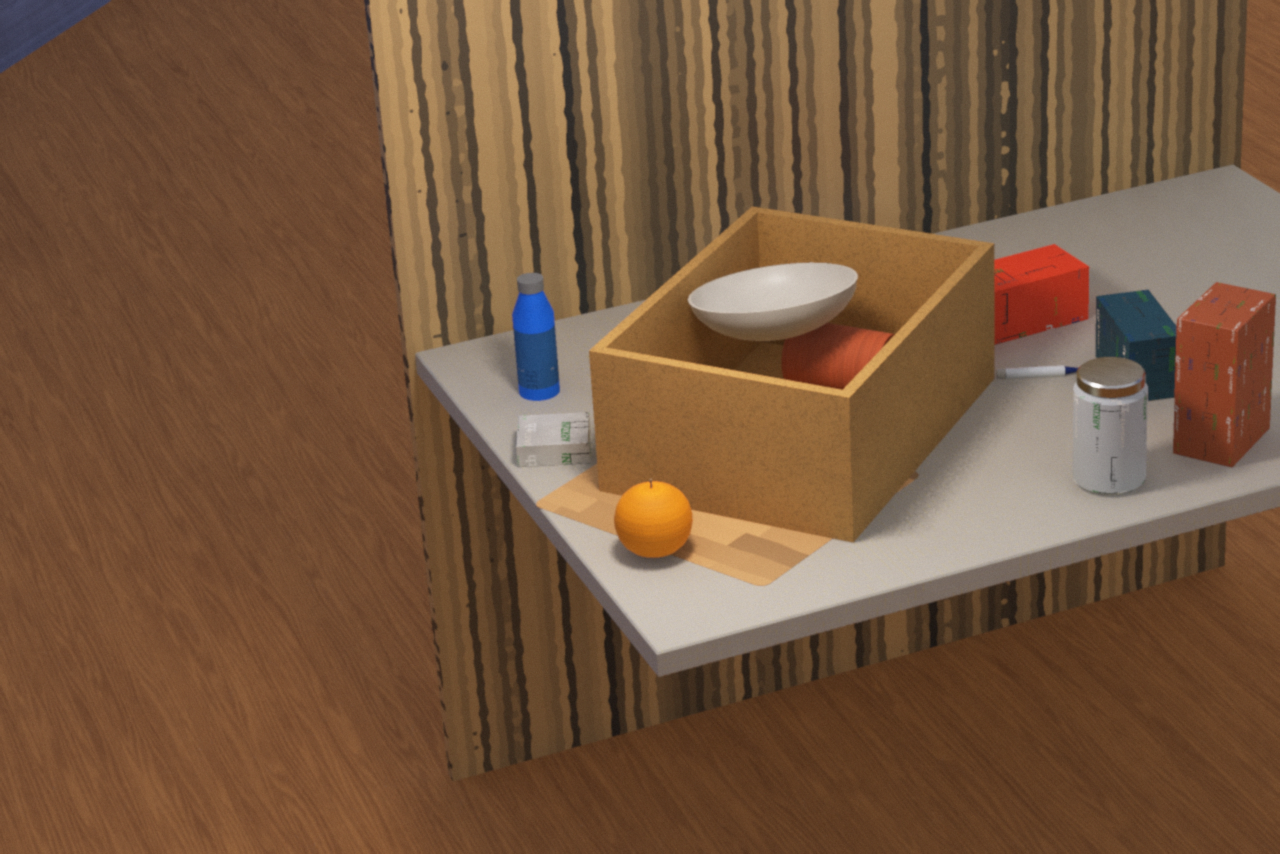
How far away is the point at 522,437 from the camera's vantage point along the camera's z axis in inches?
126.96

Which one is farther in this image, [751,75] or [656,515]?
[751,75]

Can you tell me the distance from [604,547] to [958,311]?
0.482m

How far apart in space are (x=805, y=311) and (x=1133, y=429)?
1.210ft

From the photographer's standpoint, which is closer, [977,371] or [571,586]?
[977,371]

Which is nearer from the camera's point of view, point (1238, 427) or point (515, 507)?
point (1238, 427)

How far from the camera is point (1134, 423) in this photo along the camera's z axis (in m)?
3.047

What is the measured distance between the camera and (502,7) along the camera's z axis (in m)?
3.345

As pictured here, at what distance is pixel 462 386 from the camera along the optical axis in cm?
340.3

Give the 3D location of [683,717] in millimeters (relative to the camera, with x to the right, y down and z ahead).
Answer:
(58, 386, 3874)

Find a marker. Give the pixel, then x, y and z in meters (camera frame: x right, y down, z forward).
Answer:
(1034, 372), at (0.450, -0.062, 3.331)

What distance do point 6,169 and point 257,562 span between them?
172.1 centimetres

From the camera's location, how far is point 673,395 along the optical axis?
3.056 m

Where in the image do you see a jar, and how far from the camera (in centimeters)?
(1110,426), 304.3 centimeters

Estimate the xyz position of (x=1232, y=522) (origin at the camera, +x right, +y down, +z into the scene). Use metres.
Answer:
(0.861, 0.139, 4.240)

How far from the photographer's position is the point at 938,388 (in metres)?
3.180

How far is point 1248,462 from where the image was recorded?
313.4 centimetres

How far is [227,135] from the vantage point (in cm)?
581.1

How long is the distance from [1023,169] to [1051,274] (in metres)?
0.338
